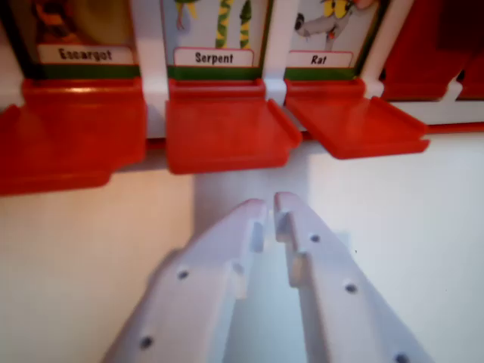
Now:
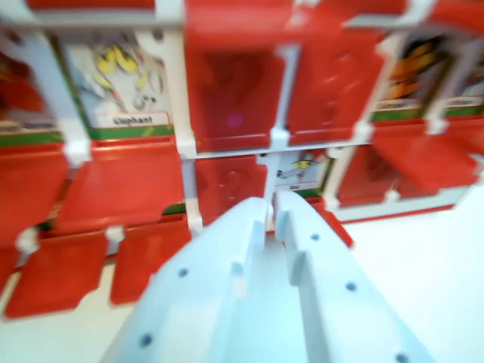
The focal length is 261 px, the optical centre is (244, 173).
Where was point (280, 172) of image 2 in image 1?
[301, 19]
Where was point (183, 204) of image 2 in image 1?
[135, 63]
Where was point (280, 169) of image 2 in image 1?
[303, 13]
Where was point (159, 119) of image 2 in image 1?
moved
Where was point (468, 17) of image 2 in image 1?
out of view
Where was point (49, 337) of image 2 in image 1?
out of view
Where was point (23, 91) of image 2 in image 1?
out of view
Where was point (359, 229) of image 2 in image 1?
hidden
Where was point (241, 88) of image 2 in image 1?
out of view
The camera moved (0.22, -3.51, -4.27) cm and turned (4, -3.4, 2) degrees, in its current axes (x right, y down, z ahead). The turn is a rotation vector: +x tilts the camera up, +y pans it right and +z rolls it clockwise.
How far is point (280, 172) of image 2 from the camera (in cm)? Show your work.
Match in image 1: (301, 19)
Lens distortion: small
With the camera's turn undone = (301, 19) rotated by (-4, 3.4, -2) degrees = (310, 39)
Disparity in y = 39 - 172 = -133 px
Pixels from centre = 39 - 173 = -134 px
Depth = (focal length · move down - pixels from centre · move ahead) / disparity = (261 · (-3.51) - (-134) · (-4.27)) / (-133) = (-916.11 - 572.18) / (-133) = -1488.29 / (-133) = 11.2 cm
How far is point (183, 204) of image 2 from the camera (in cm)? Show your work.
Match in image 1: (135, 63)
Lens distortion: small
With the camera's turn undone = (135, 63) rotated by (-4, 3.4, -2) degrees = (152, 89)
Disparity in y = 89 - 204 = -115 px
Pixels from centre = 89 - 173 = -84 px
Depth = (focal length · move down - pixels from centre · move ahead) / disparity = (261 · (-3.51) - (-84) · (-4.27)) / (-115) = (-916.11 - 358.68) / (-115) = -1274.79 / (-115) = 11.1 cm
